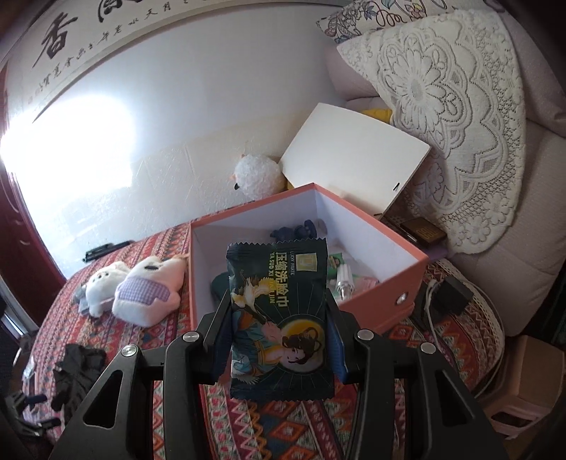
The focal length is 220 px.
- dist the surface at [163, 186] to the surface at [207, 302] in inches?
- about 26.1 inches
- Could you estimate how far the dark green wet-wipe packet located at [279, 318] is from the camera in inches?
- about 3.8 inches
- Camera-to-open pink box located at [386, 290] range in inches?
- about 9.3 inches
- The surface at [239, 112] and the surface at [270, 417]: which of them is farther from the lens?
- the surface at [239, 112]
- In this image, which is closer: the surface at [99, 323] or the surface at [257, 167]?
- the surface at [99, 323]
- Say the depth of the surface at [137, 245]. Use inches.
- about 30.4 inches
